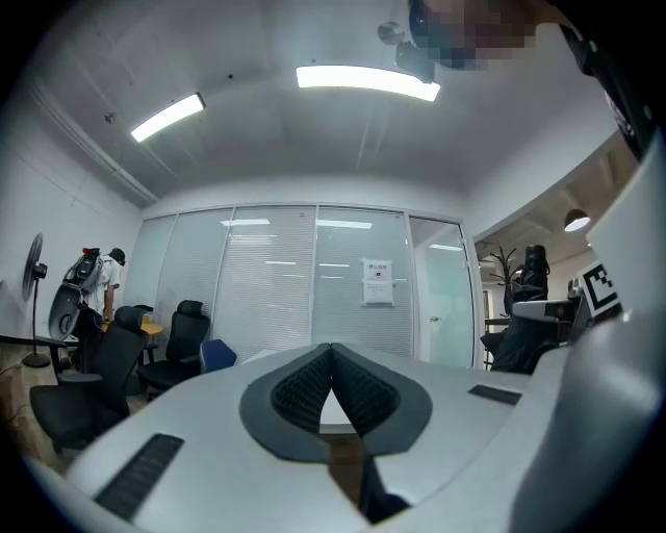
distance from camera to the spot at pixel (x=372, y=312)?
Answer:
1.4m.
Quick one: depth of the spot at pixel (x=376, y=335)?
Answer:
1.3m.
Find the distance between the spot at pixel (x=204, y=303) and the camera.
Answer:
1.3m.
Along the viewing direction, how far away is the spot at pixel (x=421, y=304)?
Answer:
1.4m.
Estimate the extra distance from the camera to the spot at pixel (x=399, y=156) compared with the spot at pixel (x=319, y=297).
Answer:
0.4m.
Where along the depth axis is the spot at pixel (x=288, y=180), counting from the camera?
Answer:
1.7m.
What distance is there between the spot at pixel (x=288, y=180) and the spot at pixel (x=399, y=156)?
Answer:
1.5m.
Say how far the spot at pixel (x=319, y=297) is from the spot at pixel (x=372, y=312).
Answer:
0.5m.
